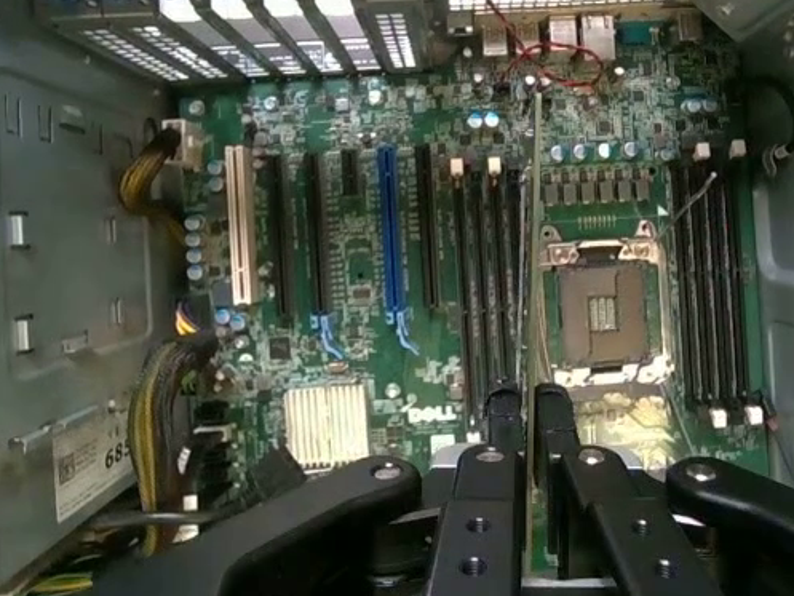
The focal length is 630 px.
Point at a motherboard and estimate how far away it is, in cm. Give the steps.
Location: (365, 245)
Opposite edges: (187, 275), (752, 243)
Span in pixels = √((752 - 187)² + (275 - 243)²) = 566 px
Physical span ≈ 31.8 cm
Distance from the camera = focal length × physical span / span in pixels = 630 × 31.8 / 566 = 35.4 cm
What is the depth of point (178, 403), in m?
0.342
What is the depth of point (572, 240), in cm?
35.8
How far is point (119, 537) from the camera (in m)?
0.301
